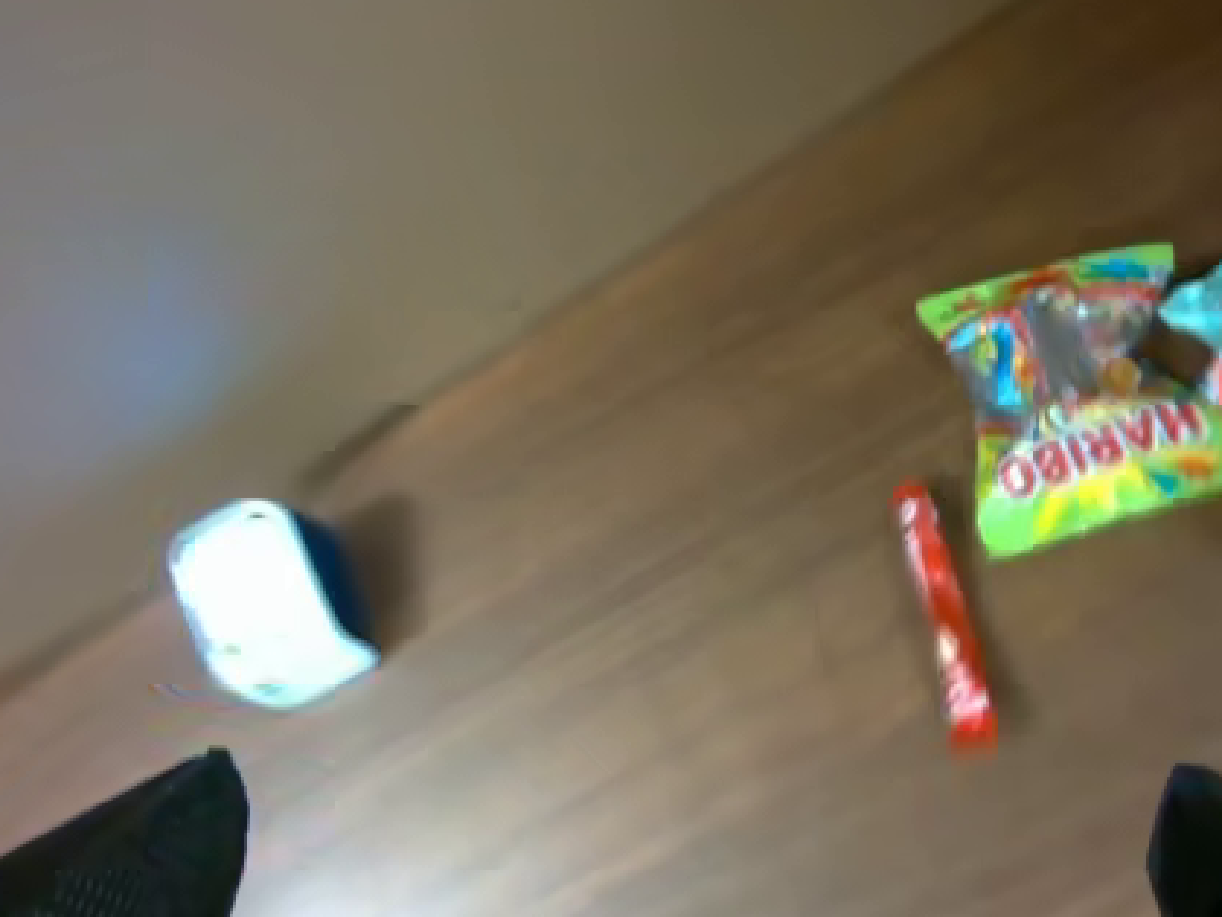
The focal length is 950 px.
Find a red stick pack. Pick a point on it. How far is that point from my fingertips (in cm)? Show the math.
Where the fingertips would meet: at (696, 806), depth ≈ 9.5 cm
Red stick pack: at (947, 615), depth ≈ 51.9 cm
Forward = object depth - fingertip depth = 51.9 - 9.5 = 42.4 cm
Right of the fingertips ≈ 13.7 cm
Down from the fingertips ≈ 5.1 cm
Straight-line distance = √(forward² + right² + down²) = √(42.4² + 13.7² + 5.1²) = 44.8 cm
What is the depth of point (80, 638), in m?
0.762
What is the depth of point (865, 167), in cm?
67.4
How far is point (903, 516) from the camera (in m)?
0.553
